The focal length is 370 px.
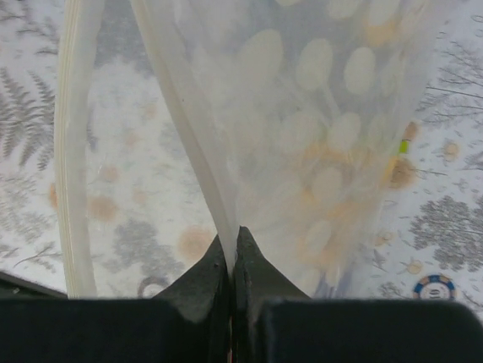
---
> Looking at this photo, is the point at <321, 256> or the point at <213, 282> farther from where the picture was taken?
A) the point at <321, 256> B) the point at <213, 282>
A) the point at <321, 256>
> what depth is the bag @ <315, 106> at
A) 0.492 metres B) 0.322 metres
B) 0.322 metres
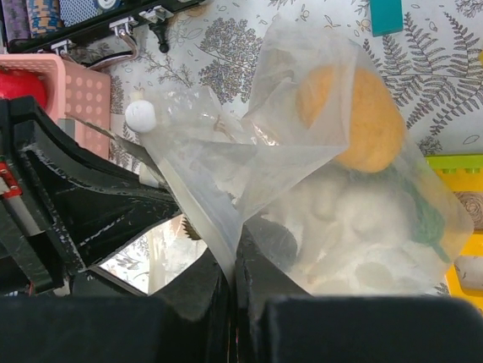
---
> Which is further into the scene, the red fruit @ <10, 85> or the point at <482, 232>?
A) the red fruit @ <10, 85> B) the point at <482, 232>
A) the red fruit @ <10, 85>
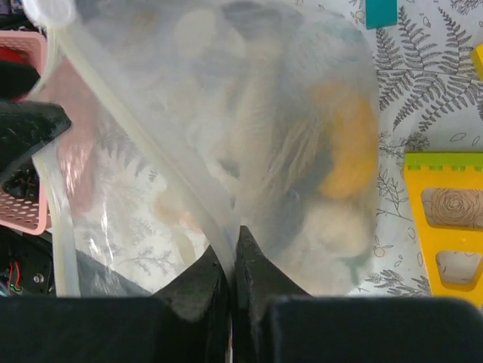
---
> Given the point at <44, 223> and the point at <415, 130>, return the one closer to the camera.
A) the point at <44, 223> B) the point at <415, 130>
B) the point at <415, 130>
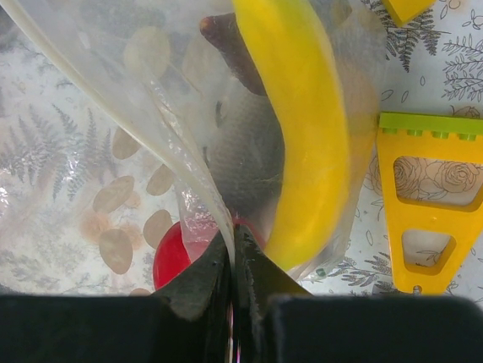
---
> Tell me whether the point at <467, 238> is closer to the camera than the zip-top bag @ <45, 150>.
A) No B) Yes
B) Yes
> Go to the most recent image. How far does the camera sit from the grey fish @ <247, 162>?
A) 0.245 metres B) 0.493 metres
A) 0.245 metres
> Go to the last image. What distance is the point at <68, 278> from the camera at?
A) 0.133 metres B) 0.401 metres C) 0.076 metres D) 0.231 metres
B) 0.401 metres
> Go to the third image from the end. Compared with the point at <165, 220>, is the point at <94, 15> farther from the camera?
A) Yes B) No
A) Yes
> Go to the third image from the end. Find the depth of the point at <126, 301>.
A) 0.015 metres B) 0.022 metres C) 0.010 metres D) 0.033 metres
D) 0.033 metres
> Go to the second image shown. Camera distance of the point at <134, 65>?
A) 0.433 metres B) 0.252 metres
A) 0.433 metres
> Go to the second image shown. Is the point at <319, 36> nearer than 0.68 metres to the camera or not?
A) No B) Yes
B) Yes
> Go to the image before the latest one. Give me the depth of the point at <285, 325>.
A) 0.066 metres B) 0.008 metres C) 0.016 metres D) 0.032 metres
D) 0.032 metres
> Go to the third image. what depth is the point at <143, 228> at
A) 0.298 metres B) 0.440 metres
B) 0.440 metres
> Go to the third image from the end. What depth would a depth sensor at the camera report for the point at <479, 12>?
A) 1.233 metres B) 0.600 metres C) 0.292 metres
C) 0.292 metres
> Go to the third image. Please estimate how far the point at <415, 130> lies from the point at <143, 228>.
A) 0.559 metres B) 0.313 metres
B) 0.313 metres
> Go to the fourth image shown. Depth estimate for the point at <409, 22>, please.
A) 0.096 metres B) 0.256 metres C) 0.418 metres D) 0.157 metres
B) 0.256 metres
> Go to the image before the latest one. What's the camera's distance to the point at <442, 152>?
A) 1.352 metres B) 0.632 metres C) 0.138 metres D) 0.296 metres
D) 0.296 metres
